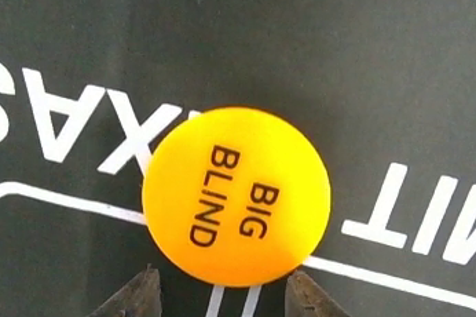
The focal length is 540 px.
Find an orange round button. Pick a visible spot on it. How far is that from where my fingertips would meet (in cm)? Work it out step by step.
Where the fingertips would meet: at (221, 285), depth ≈ 14.9 cm
Orange round button: at (235, 183), depth ≈ 13.8 cm
Forward = object depth - fingertip depth = 13.8 - 14.9 = -1.1 cm
Right of the fingertips ≈ 0.4 cm
Down from the fingertips ≈ -2.7 cm
Straight-line distance = √(forward² + right² + down²) = √((-1.1)² + 0.4² + (-2.7)²) = 2.9 cm
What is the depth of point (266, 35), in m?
0.129
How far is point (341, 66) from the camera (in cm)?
13.0
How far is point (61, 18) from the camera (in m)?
0.130
